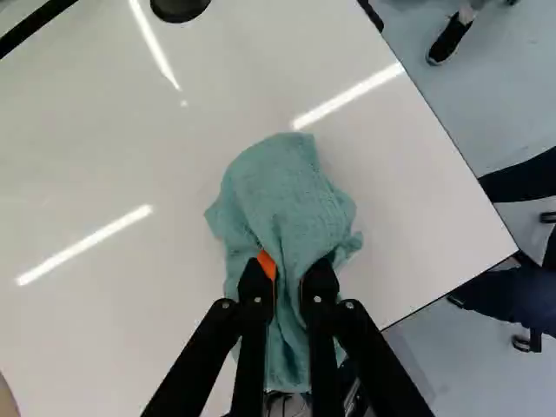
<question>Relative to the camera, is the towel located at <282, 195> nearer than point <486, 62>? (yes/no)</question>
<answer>yes</answer>
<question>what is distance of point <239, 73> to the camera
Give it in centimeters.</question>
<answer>Point <239, 73> sits about 26.6 cm away.</answer>
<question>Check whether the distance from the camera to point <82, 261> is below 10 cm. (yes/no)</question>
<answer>no</answer>
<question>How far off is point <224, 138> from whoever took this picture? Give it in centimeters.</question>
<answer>Maybe 26.4 cm.</answer>
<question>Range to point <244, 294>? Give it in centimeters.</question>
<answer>Estimated at 11.9 cm.</answer>
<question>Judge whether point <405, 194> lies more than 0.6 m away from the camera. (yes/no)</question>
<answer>no</answer>
